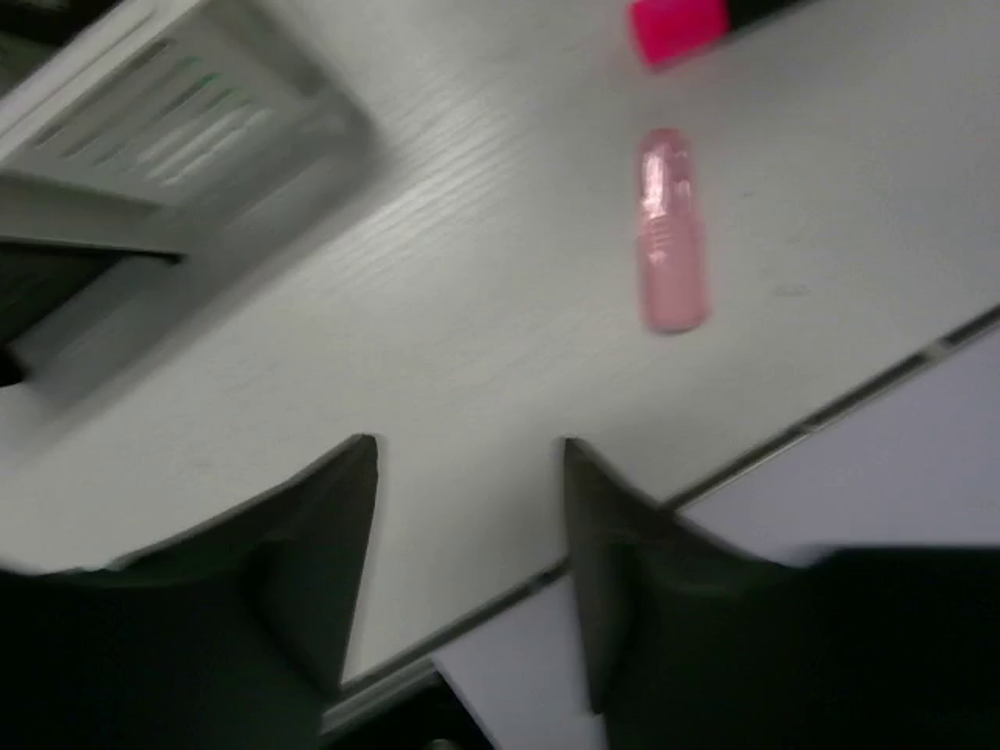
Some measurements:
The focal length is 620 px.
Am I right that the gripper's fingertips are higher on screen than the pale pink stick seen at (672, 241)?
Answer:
no
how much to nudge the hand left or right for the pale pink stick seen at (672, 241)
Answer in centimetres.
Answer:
right by 8 cm
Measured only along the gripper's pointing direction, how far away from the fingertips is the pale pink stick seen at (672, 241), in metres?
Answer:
0.13 m
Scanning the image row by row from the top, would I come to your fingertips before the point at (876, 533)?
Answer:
yes
